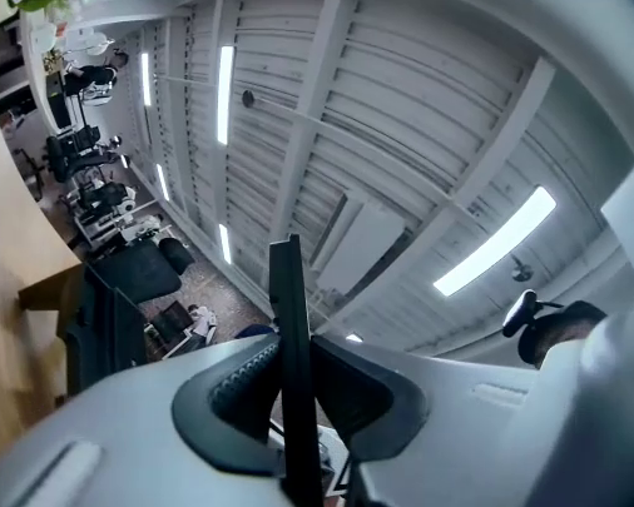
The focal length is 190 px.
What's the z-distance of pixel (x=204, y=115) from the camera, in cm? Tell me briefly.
The distance from the camera to pixel (x=204, y=115) is 270.4 cm.
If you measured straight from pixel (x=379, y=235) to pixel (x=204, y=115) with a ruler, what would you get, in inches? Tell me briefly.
The real-world distance between pixel (x=379, y=235) and pixel (x=204, y=115) is approximately 148.3 in.
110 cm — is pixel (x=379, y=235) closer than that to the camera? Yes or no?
No.
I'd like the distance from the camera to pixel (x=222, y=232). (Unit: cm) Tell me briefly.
The distance between the lens and pixel (x=222, y=232) is 345.0 cm.
